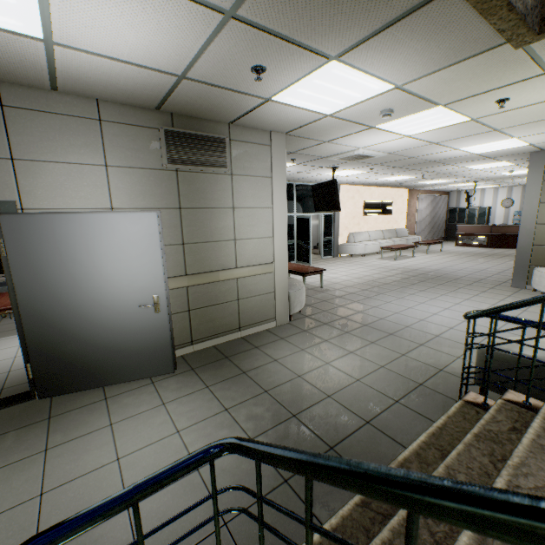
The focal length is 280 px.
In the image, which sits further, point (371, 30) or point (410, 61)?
point (410, 61)

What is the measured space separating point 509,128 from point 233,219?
15.8ft

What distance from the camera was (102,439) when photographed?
2553mm

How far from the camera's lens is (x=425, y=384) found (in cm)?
322

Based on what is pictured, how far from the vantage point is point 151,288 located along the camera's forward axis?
3.30 meters

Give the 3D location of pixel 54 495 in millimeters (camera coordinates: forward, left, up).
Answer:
(2040, 1599, -1639)

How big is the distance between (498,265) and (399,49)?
10.6 metres

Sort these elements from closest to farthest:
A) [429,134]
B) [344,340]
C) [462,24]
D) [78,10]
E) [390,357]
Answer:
[78,10]
[462,24]
[390,357]
[344,340]
[429,134]

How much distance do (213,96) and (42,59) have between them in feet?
4.92

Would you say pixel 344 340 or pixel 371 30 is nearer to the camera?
pixel 371 30

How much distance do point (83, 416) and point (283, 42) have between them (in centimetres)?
391

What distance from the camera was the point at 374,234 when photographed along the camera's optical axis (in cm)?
1422

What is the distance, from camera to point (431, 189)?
16674 millimetres

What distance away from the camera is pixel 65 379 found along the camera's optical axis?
10.4ft

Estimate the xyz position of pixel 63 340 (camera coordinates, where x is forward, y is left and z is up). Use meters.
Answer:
(3.09, 2.31, -0.76)

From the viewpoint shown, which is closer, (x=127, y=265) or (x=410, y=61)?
(x=410, y=61)

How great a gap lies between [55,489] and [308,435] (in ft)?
6.58

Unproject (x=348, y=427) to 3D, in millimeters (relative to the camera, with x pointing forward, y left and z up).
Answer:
(2610, -715, -1459)

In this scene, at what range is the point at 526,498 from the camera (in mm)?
377

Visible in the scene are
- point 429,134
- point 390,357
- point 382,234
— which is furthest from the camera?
point 382,234

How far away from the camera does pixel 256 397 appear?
3.08 meters

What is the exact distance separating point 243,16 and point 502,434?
3471 millimetres

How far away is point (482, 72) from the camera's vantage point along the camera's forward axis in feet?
8.91
